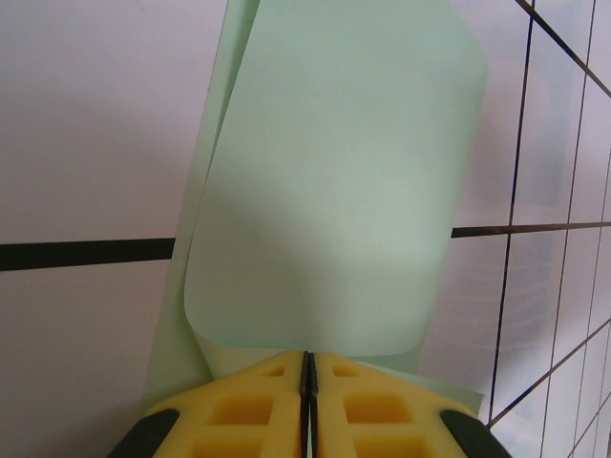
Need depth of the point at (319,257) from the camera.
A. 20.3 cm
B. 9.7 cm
B
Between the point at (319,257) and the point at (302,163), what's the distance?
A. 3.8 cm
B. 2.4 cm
B
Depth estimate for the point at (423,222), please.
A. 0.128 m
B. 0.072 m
A
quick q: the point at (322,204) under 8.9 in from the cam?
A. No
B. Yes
B
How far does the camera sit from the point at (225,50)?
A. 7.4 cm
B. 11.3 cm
A
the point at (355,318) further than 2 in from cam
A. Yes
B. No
A
